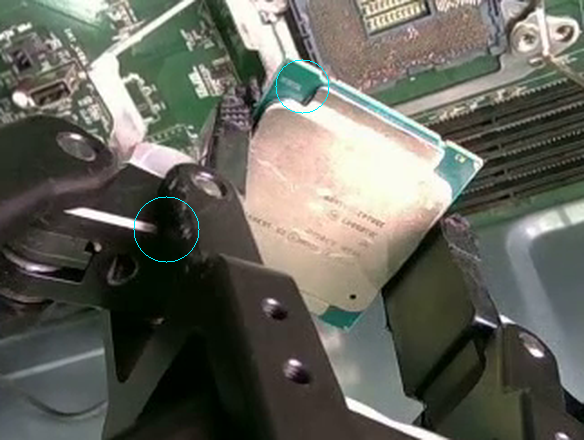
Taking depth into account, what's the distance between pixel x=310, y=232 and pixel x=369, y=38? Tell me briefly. Approximately 3.8 inches.
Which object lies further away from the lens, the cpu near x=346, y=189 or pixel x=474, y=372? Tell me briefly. The cpu near x=346, y=189 is further away.
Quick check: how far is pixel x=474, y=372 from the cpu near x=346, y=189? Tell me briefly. Around 1.8 inches, point to point.
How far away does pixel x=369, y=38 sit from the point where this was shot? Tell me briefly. Estimated at 8.8 inches.
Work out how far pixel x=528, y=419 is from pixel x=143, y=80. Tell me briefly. That's roughly 6.9 inches.
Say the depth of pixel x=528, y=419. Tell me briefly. About 3.8 inches.
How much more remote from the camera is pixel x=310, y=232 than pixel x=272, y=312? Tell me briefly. Around 2.3 inches deeper.
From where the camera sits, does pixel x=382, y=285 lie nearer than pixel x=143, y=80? Yes.
